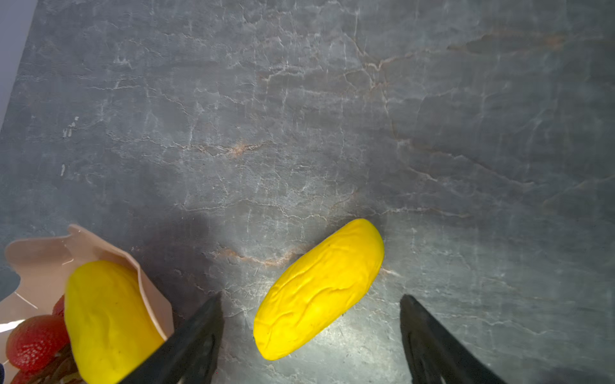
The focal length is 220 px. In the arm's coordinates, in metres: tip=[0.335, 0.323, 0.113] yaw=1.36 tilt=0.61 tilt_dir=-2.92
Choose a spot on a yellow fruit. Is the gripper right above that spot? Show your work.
Yellow fruit: at (327, 280)
Going straight down, the gripper lands at: (332, 268)
Gap right in the picture ≈ -0.003 m
Gap up in the picture ≈ -0.008 m
Picture right, in the arm's axes = (cos(yaw), sin(yaw)) = (cos(1.36), sin(1.36)) = (0.209, 0.978)
Picture up, in the arm's axes = (-sin(yaw), cos(yaw)) = (-0.978, 0.209)
Move = gap right · picture right + gap up · picture up = -0.003 · (0.209, 0.978) + (-0.008) · (-0.978, 0.209) = (0.007, -0.005) m
Goal = tip + move = (0.335, 0.323) + (0.007, -0.005) = (0.342, 0.318) m
Length of the move = √(0.007² + (-0.005)²) = 0.009 m
Lined up (within 0.02 m)? 0.009 < 0.02, so yes
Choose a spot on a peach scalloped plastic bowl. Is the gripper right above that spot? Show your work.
Peach scalloped plastic bowl: at (56, 256)
Going straight down, the gripper lands at: (332, 268)
Gap right in the picture ≈ -0.287 m
Gap up in the picture ≈ -0.008 m, after correcting for the viewing angle (in raw pixels, the point is above the landing spot)
Picture right, in the arm's axes = (cos(yaw), sin(yaw)) = (cos(1.36), sin(1.36)) = (0.209, 0.978)
Picture up, in the arm's axes = (-sin(yaw), cos(yaw)) = (-0.978, 0.209)
Move = gap right · picture right + gap up · picture up = -0.287 · (0.209, 0.978) + (-0.008) · (-0.978, 0.209) = (-0.052, -0.282) m
Goal = tip + move = (0.335, 0.323) + (-0.052, -0.282) = (0.283, 0.041) m
Length of the move = √((-0.052)² + (-0.282)²) = 0.287 m
Lined up (within 0.02 m)? 0.287 ≥ 0.02, so no
